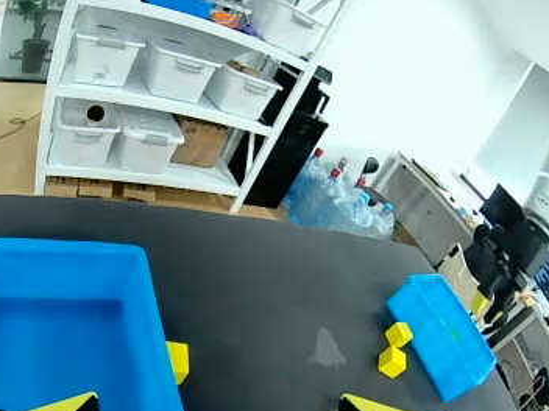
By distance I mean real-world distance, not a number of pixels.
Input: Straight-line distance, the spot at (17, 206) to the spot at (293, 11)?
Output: ~144.3 centimetres
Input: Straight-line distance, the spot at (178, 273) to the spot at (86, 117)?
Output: ~122.6 centimetres
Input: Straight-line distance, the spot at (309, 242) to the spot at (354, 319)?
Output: ~16.9 centimetres
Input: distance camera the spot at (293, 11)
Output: ~135.3 centimetres
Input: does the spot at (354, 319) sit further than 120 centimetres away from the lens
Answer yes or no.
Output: No
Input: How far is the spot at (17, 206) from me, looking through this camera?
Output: ~32.0 centimetres
